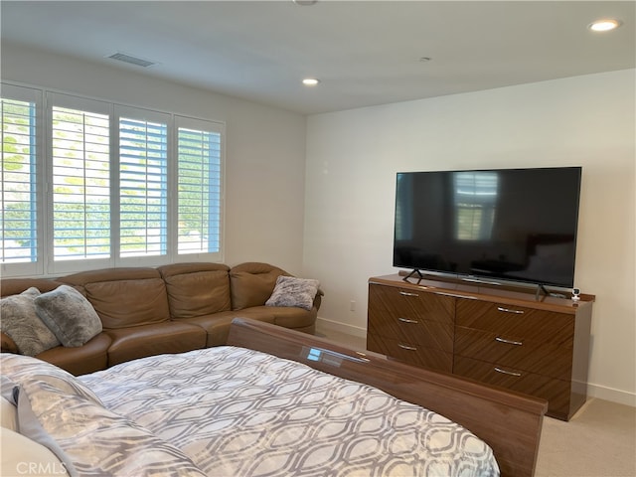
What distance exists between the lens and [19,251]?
3490 millimetres

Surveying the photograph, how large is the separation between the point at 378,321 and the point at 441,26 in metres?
2.62

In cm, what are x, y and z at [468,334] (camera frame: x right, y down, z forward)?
(126, 80, 373)

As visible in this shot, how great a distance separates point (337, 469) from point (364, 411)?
39cm

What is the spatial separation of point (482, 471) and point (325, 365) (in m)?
0.96

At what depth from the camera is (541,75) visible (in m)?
3.73

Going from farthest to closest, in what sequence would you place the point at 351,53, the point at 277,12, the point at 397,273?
the point at 397,273 > the point at 351,53 > the point at 277,12

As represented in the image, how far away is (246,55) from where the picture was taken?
11.3 ft

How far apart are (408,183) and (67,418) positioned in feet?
12.0

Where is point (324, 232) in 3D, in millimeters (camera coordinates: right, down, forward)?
(81, -81, 5625)

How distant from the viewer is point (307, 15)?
2676mm

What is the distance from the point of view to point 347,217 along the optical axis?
5383mm

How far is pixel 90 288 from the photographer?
374 cm

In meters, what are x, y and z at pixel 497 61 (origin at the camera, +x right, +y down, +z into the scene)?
(1.37, -1.35, 3.41)

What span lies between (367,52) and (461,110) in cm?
155

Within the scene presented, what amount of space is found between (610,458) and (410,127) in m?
3.36

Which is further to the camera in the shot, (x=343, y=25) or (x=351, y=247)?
(x=351, y=247)

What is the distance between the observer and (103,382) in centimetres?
203

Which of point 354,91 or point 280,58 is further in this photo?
point 354,91

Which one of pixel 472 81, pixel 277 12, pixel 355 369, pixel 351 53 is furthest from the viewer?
pixel 472 81

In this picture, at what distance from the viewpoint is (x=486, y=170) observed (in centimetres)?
385

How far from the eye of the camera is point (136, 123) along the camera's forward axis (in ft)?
13.6
